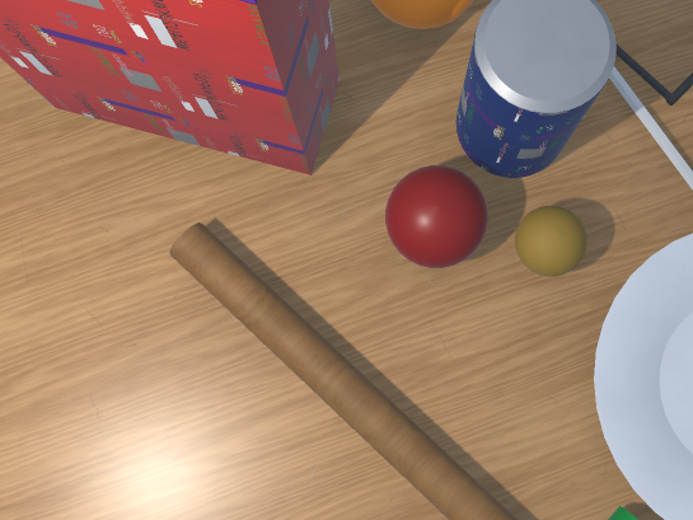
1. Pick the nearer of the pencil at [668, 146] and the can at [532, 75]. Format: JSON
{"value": "can"}
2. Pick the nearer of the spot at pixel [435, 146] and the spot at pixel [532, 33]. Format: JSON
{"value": "spot at pixel [532, 33]"}
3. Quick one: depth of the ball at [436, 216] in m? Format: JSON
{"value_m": 0.453}
